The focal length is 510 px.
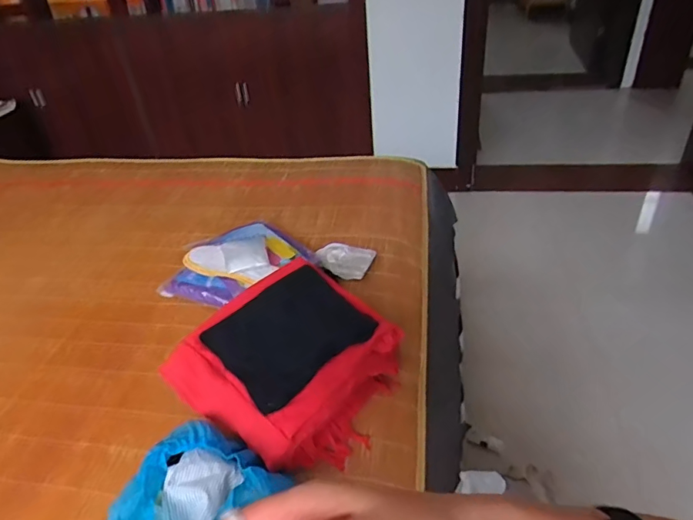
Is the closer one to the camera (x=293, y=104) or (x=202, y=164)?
(x=202, y=164)

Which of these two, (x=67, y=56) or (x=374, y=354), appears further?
(x=67, y=56)

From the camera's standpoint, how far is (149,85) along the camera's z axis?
2.261 m

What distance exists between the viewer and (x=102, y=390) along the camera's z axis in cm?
81.0

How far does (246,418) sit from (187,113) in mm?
1977

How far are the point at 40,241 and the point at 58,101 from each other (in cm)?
138.7

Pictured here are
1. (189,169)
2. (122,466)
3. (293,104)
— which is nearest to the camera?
(122,466)

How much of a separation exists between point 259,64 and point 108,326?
146.3cm

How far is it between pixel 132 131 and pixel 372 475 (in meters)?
2.172

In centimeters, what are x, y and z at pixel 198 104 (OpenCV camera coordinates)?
(-66.4, -69.9, 226.9)

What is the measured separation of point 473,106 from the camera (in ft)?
6.972

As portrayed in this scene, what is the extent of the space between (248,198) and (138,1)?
1.675 metres

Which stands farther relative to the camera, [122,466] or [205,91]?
[205,91]

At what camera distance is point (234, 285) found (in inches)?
37.20

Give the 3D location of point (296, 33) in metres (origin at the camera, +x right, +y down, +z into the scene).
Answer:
(-0.198, -0.891, 1.989)

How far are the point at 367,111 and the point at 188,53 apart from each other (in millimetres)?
812

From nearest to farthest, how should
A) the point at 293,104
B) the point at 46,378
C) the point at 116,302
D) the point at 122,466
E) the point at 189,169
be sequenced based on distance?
the point at 122,466, the point at 46,378, the point at 116,302, the point at 189,169, the point at 293,104

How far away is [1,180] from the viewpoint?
5.065 feet

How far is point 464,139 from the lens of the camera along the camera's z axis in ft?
7.381

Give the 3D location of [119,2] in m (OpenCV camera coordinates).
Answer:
(-1.099, -1.248, 2.453)

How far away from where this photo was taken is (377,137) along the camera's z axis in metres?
2.639

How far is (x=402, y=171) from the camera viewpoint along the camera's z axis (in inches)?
55.29

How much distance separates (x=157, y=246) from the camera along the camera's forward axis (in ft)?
3.774
